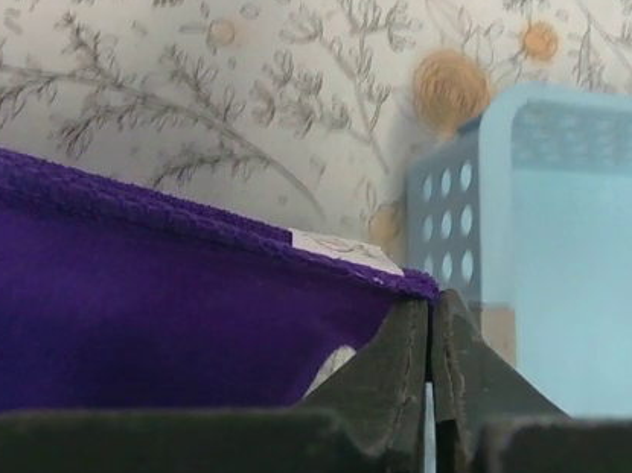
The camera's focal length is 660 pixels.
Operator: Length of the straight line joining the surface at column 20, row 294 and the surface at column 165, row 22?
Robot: Straight line: 11.1 cm.
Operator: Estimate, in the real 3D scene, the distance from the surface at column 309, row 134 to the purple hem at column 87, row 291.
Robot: They're about 10.6 cm apart.
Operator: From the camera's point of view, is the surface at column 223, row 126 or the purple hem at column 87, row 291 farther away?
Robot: The surface at column 223, row 126, by depth.
